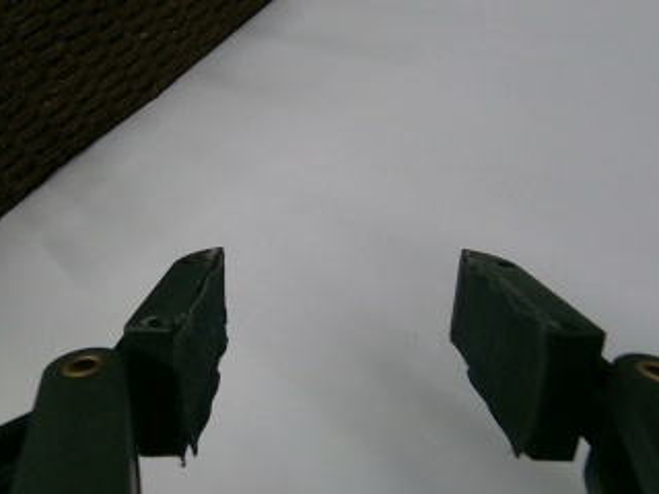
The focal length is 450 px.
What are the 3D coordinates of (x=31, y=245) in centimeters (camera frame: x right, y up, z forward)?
(-22.1, 0.1, 31.5)

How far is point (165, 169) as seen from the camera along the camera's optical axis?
12.96 inches

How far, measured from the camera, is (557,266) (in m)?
0.208

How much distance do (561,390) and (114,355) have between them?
0.070m

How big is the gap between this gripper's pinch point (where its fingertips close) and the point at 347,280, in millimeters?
119

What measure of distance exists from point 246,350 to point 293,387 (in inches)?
1.29

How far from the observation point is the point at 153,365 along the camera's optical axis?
0.068 m

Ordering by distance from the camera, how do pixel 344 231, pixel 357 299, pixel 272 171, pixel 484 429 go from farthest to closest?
pixel 272 171 → pixel 344 231 → pixel 357 299 → pixel 484 429

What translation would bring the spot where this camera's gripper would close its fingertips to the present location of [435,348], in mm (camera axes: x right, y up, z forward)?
(46, -38, 87)

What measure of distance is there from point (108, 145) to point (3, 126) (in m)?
0.077

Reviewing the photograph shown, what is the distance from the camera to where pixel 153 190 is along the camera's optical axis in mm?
318

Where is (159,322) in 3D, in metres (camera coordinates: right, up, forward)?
(-0.028, -0.012, 0.071)

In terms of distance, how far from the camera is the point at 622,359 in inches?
2.80

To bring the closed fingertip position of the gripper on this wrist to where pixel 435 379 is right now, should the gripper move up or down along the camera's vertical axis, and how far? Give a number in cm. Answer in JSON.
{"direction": "down", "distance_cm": 4.9}

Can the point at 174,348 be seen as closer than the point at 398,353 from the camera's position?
Yes

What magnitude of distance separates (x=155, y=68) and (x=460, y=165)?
11.26 inches

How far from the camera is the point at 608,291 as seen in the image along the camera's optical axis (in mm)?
196

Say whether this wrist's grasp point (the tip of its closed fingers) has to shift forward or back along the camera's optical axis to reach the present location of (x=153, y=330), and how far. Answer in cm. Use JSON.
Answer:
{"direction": "back", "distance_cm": 4.5}

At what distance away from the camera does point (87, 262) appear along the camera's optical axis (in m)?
0.290

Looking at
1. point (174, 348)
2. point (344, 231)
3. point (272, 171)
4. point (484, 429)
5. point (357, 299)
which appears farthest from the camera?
point (272, 171)

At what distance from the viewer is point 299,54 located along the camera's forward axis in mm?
376

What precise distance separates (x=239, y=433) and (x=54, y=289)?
17.4cm

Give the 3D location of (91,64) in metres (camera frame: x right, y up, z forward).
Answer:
(-0.193, 0.148, 0.349)

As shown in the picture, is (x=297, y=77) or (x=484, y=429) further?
(x=297, y=77)

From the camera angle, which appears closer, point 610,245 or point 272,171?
point 610,245

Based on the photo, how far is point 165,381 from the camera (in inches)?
2.71
